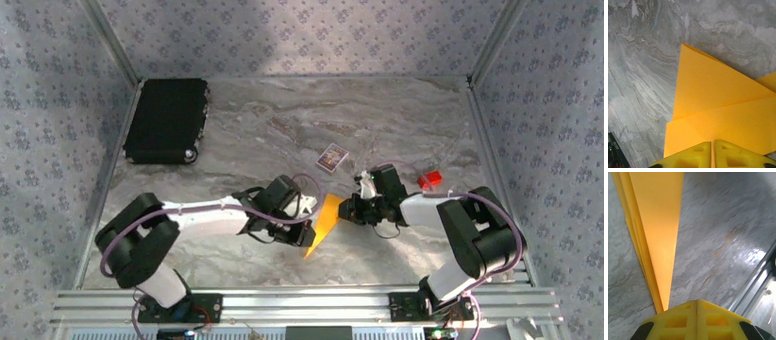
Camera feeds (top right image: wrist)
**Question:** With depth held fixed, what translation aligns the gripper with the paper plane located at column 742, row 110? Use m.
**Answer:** right 0.014 m; up 0.032 m

